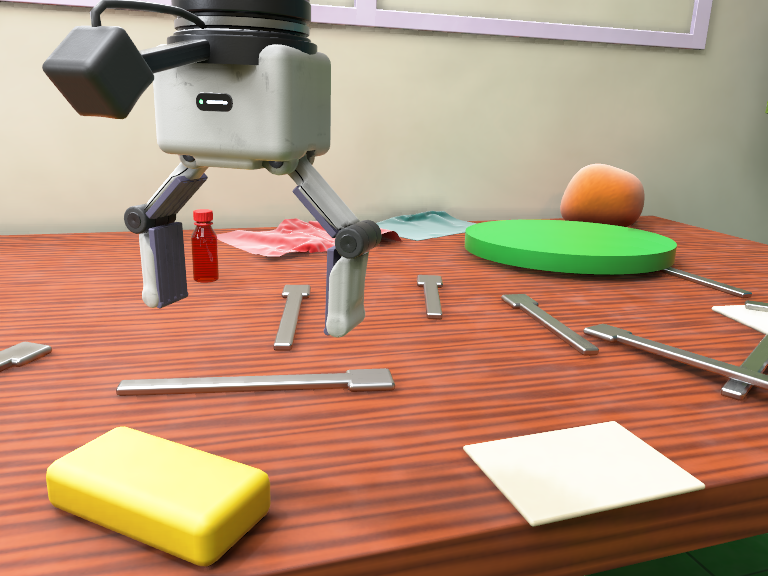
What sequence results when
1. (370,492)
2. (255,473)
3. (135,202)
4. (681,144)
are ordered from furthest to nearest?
(681,144), (135,202), (370,492), (255,473)

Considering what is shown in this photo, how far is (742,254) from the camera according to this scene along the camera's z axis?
1092mm

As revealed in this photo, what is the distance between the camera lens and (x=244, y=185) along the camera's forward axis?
119.2 cm

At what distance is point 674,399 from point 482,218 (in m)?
0.863

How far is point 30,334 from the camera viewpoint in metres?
0.635

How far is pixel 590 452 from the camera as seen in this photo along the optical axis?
446 mm

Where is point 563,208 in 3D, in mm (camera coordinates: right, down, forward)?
(355, -157, 1270)

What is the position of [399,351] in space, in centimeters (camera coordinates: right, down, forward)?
(1.5, 6.2, 62.3)

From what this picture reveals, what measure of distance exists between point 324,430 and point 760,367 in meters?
0.404

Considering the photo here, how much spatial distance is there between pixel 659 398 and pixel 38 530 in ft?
1.523

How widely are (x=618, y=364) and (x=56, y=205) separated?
0.951 m

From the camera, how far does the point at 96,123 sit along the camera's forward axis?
42.77 inches

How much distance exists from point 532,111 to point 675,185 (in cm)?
42.9

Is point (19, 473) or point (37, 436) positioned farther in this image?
point (37, 436)

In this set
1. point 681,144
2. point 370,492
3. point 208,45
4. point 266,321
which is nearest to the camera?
point 208,45

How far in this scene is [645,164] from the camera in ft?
4.791

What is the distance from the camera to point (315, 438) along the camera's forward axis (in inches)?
18.10

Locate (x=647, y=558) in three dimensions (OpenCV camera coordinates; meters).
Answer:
(0.172, 0.176, 0.418)

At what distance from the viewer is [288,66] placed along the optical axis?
278 mm

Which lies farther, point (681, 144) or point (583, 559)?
point (681, 144)

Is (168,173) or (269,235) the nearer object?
(269,235)

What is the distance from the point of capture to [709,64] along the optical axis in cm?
143.9

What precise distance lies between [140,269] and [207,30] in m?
0.660
